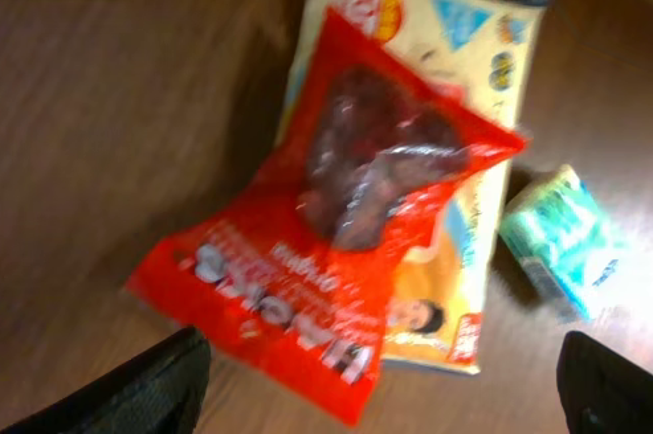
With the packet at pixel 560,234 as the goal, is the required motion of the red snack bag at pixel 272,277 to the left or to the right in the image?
right

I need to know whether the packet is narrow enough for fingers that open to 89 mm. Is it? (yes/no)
yes

